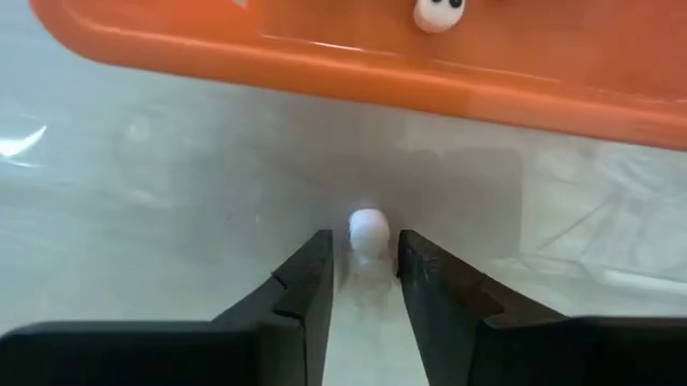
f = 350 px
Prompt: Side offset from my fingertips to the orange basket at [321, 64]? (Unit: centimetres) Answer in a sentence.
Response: In the left-right direction, the orange basket at [321, 64] is displaced from the claw by 1.3 cm left.

